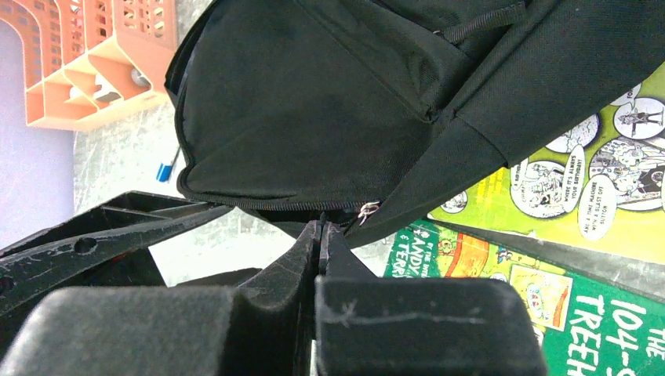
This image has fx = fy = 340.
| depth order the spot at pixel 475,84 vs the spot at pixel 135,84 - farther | spot at pixel 135,84 |
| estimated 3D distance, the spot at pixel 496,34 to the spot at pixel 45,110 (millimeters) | 690 |
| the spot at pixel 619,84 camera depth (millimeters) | 200 |
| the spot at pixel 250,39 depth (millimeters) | 317 |
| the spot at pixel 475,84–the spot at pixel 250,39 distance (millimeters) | 213 |
